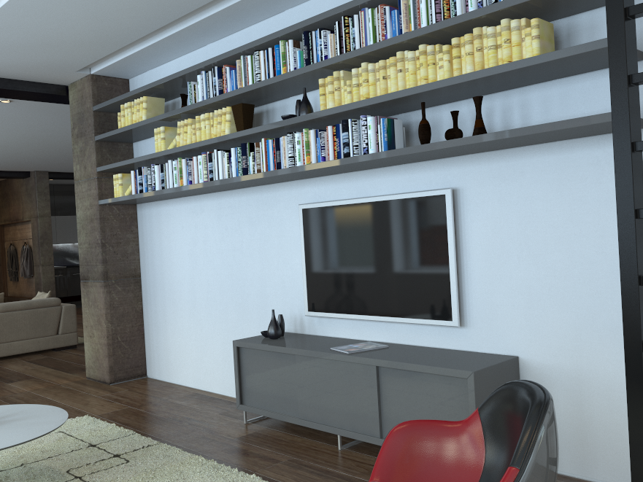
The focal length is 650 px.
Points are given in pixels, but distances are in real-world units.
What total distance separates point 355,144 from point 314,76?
64 centimetres

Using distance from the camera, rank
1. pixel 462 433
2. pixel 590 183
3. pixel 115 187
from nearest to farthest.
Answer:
pixel 462 433 → pixel 590 183 → pixel 115 187

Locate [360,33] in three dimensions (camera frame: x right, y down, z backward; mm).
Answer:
(232, -1221, -3819)

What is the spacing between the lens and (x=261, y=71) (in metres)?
4.44

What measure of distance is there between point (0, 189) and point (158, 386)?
10.9 metres

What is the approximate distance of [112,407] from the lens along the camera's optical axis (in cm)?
534

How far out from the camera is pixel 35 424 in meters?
3.42

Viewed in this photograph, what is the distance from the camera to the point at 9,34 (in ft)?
16.1

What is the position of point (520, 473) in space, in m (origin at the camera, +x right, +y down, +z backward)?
(0.51, 0.60, -1.68)

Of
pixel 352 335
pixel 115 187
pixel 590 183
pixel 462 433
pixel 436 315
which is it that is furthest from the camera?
pixel 115 187

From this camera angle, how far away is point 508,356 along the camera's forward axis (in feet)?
11.8

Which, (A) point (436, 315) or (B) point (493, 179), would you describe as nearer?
(B) point (493, 179)

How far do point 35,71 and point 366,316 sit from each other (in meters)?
3.99

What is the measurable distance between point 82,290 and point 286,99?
3154mm

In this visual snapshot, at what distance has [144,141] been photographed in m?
6.29

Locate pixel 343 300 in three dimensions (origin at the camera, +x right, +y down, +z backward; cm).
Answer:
(15, 41, -441)

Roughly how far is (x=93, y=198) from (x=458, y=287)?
12.9 feet

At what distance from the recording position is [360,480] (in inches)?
137

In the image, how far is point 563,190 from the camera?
11.0 ft

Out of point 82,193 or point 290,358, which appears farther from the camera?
point 82,193

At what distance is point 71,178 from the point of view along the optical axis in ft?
46.8

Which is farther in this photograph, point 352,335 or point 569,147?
point 352,335

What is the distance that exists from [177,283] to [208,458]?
2322 mm
